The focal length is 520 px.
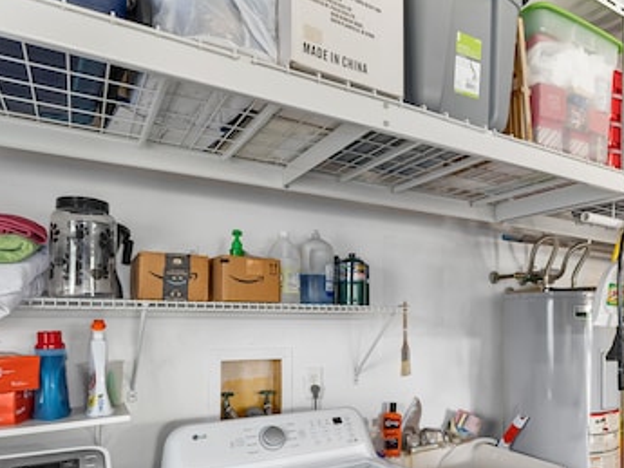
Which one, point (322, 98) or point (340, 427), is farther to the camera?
point (340, 427)

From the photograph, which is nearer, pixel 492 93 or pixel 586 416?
pixel 492 93

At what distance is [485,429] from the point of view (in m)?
2.38

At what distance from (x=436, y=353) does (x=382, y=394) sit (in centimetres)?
34

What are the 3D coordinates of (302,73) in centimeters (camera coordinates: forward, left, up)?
(117, 1, 35)

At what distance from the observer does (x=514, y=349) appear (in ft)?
7.59

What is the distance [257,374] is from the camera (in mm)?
1904

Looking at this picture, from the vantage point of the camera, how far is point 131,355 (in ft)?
5.64

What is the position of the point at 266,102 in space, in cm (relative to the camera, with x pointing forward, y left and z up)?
(116, 9, 28)

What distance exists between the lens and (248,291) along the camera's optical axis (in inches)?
63.9

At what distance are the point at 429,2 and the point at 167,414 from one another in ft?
4.77

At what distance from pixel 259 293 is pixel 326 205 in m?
0.58

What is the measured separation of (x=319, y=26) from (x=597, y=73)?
102 cm

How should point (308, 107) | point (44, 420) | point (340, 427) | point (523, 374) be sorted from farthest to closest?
point (523, 374) → point (340, 427) → point (44, 420) → point (308, 107)

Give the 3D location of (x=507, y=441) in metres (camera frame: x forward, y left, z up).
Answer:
(2.24, -0.89, -0.95)

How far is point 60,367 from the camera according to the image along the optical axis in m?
1.43

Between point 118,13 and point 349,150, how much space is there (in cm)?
70

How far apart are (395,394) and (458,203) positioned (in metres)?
0.85

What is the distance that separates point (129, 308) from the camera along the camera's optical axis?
5.30 feet

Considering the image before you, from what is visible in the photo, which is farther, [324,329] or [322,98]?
[324,329]

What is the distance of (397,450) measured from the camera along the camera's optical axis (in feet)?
6.50

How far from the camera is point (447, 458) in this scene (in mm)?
2121

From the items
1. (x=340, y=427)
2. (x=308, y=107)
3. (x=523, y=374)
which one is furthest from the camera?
(x=523, y=374)
